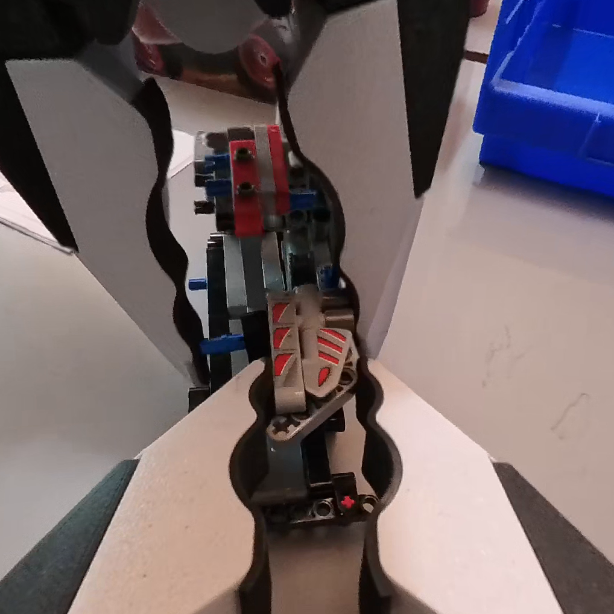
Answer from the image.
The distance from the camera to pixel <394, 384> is 0.115 m.
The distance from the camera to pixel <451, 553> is 0.068 m.
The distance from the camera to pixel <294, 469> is 0.153 m.
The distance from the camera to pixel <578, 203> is 0.315 m.
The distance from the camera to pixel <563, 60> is 0.456 m.
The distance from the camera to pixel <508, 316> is 0.244 m.
